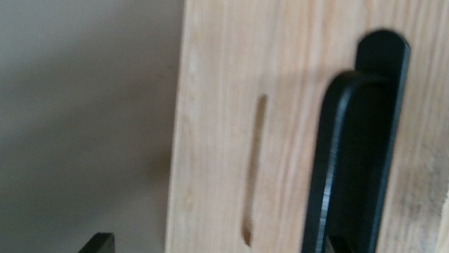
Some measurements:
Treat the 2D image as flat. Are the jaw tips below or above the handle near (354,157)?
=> below
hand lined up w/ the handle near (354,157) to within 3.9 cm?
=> no
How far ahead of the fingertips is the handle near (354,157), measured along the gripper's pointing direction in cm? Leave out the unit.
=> 1.2
